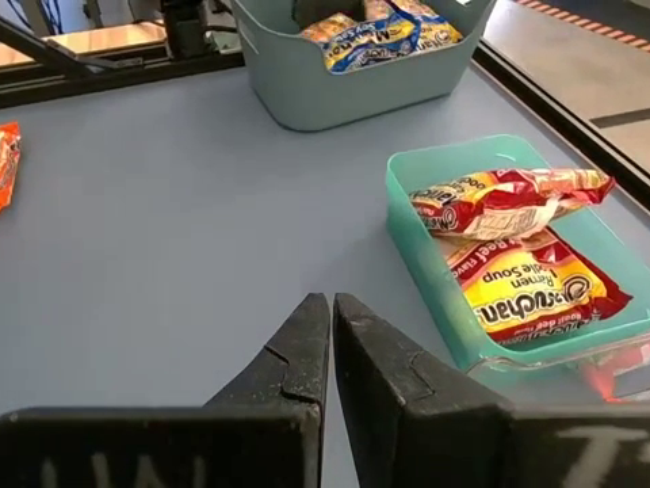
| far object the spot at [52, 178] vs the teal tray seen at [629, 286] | The spot at [52, 178]. |
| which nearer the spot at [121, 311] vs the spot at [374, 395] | The spot at [374, 395]. |
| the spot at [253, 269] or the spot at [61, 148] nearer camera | The spot at [253, 269]. |
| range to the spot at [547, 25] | 274.0 cm. |
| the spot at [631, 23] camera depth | 274.5 cm. |
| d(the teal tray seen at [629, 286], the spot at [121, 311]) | 36.8 cm. |
